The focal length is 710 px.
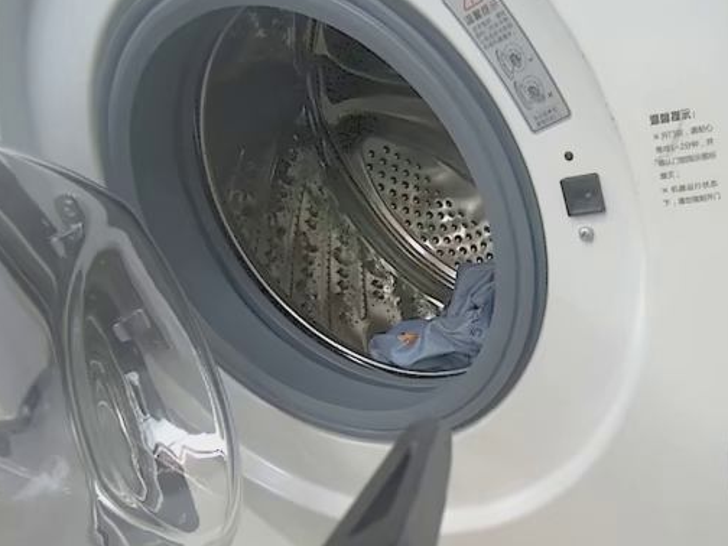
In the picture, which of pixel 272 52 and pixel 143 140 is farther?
pixel 272 52

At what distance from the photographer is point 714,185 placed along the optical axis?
0.309 meters

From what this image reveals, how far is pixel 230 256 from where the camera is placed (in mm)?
619

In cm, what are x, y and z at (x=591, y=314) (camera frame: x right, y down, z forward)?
(13.1, 2.4, 39.7)

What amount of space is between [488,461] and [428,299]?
268 millimetres

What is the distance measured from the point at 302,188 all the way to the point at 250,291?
0.192 metres

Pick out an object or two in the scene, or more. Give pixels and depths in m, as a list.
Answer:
- machine (657, 384): 0.371 m

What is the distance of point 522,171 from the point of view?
15.16 inches

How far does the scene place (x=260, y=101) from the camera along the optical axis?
0.688 m

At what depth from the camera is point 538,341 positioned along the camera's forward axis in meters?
0.430

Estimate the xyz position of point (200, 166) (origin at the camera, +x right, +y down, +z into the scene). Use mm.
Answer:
(-119, -79, 595)

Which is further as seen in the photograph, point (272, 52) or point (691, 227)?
point (272, 52)

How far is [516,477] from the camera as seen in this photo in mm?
487

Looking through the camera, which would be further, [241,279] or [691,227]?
[241,279]

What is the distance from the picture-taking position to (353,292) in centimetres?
76.1

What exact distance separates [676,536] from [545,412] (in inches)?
4.64

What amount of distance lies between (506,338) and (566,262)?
70 millimetres

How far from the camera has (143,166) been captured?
549 millimetres
